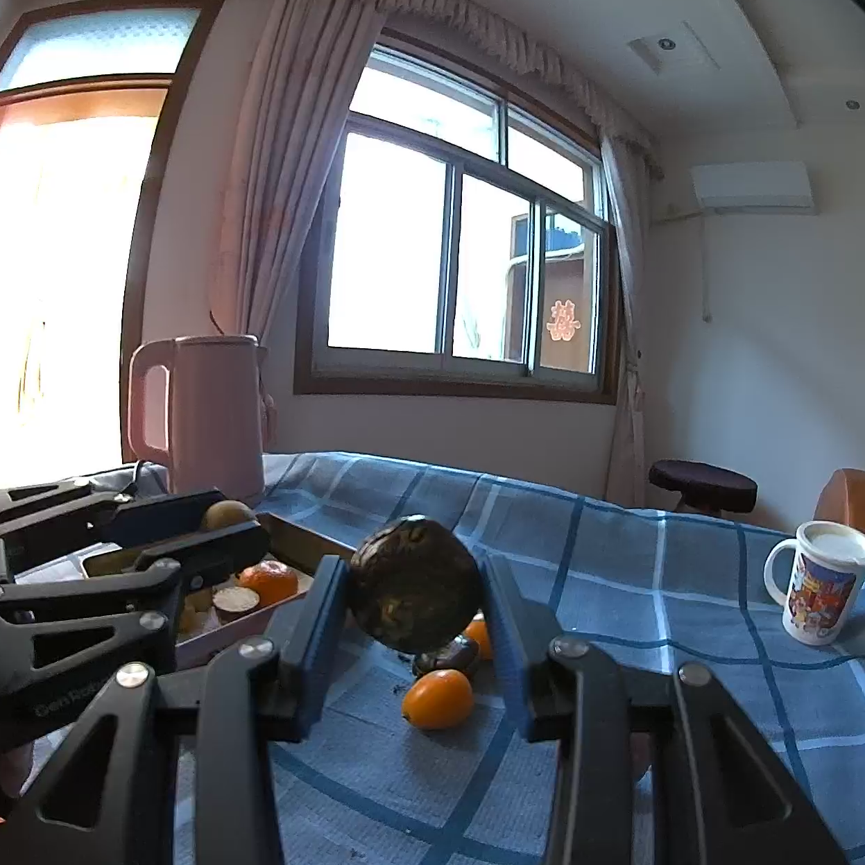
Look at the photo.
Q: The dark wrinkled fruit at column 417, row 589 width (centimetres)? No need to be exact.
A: Just about 4 centimetres.
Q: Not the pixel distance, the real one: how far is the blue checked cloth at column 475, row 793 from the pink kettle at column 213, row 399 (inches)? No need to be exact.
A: Around 20 inches, point to point.
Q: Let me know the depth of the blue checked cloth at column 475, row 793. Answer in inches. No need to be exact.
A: Roughly 6 inches.
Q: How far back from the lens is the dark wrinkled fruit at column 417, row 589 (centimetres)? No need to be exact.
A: 11 centimetres, roughly.
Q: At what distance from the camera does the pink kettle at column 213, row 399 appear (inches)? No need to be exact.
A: Close to 19 inches.
